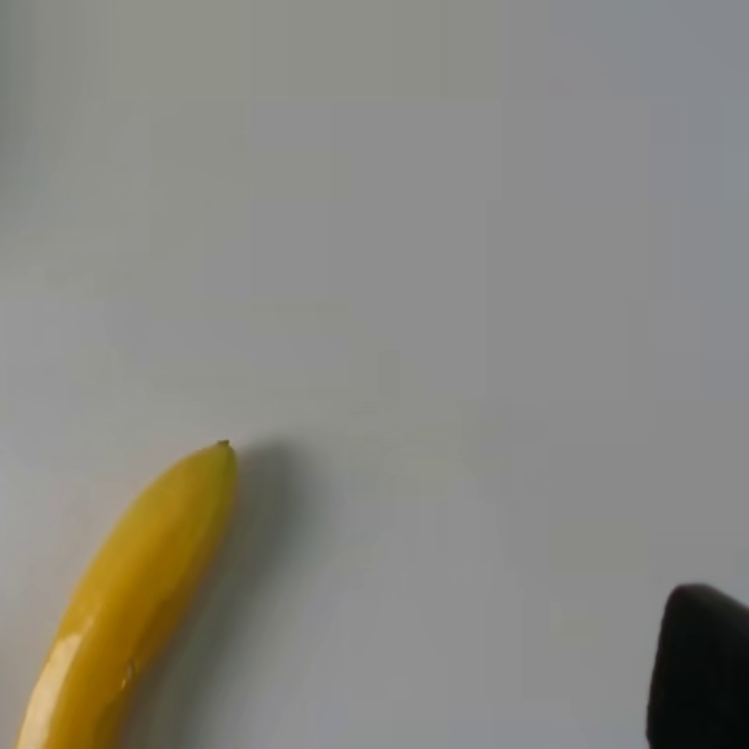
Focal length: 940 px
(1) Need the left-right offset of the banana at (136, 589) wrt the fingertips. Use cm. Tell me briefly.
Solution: Looks like 4.1 centimeters left.
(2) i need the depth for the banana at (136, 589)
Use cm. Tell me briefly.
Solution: That's 31.8 centimeters.
